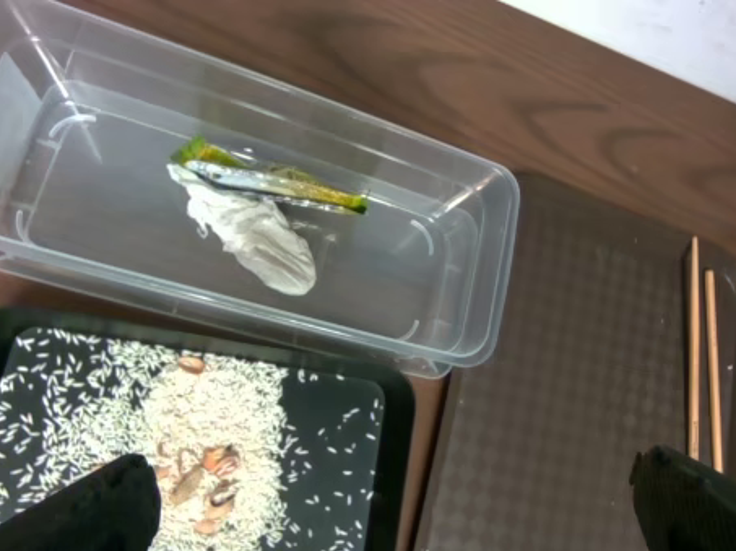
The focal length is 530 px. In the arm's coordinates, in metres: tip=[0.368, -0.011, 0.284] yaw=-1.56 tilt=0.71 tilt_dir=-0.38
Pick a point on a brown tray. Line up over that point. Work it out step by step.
Brown tray: pixel (572, 400)
Where the gripper would land: (257, 417)
Gap right in the picture ≈ 0.254 m
Gap up in the picture ≈ 0.013 m
Picture right, in the arm's axes = (cos(yaw), sin(yaw)) = (cos(-1.56), sin(-1.56)) = (0.011, -1.000)
Picture up, in the arm's axes = (-sin(yaw), cos(yaw)) = (1.000, 0.011)
Move = gap right * picture right + gap up * picture up = 0.254 * (0.011, -1.000) + 0.013 * (1.000, 0.011) = (0.016, -0.254) m
Target = tip + move = (0.368, -0.011) + (0.016, -0.254) = (0.384, -0.265) m
Distance to move = sqrt(0.016^2 + (-0.254)^2) = 0.255 m
Lined up already (within 0.02 m)? 0.255 >= 0.02, so no
